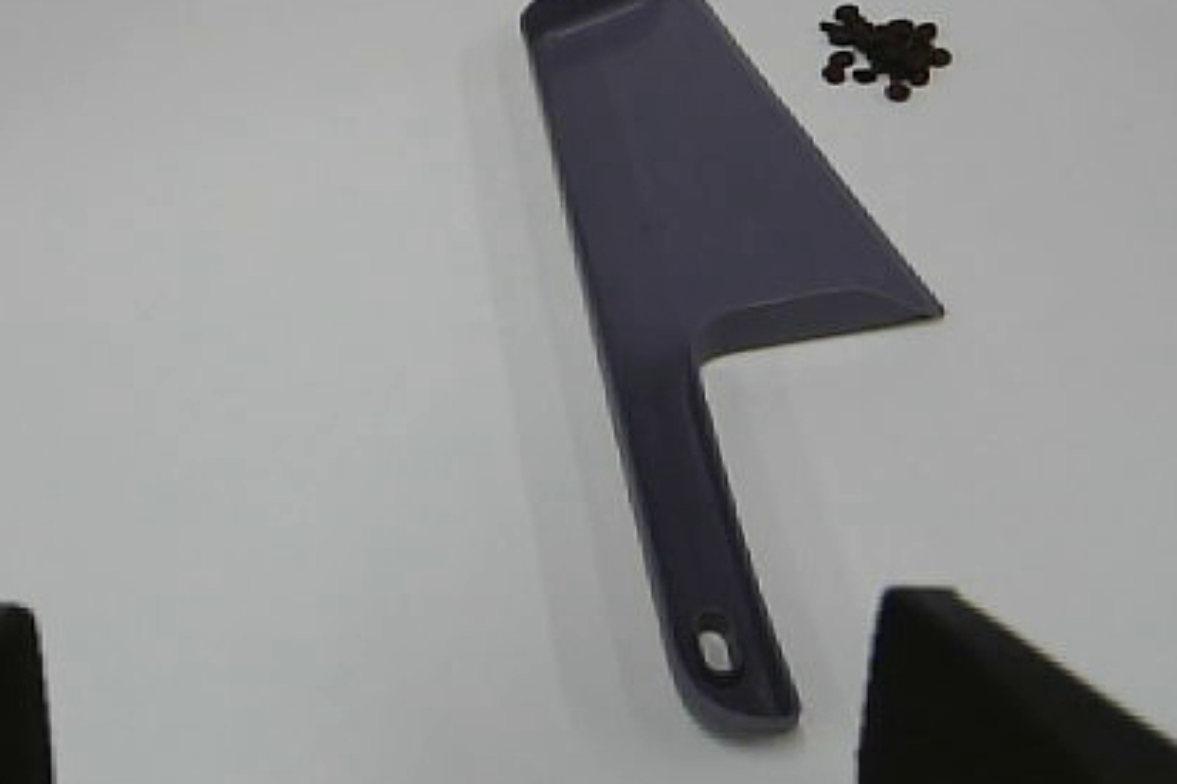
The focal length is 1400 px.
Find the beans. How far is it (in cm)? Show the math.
Position in the image: (888, 49)
Edges: (830, 43), (935, 67)
Apparent size = √((935 − 830)² + (67 − 43)²) = 108 px
True size ≈ 4.1 cm
Depth = focal length × true size / apparent size = 1400 × 4.1 / 108 = 53.1 cm
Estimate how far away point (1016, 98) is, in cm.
52.1
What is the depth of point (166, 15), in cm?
61.6
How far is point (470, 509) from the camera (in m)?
0.432
